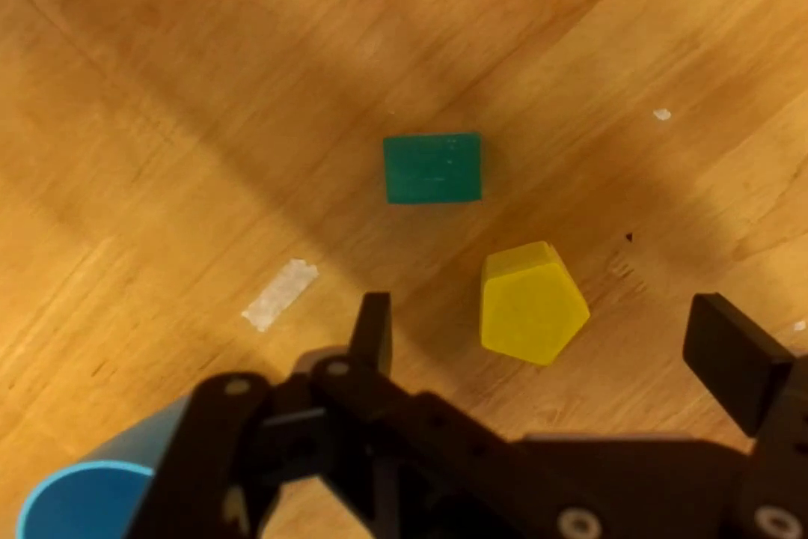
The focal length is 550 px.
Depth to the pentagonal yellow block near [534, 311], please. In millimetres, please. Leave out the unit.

194

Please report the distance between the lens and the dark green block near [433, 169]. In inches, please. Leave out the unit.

8

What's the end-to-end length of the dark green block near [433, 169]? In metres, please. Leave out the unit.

0.03

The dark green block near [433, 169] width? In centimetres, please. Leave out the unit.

2

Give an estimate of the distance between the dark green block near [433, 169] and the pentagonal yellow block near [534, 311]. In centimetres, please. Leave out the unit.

6

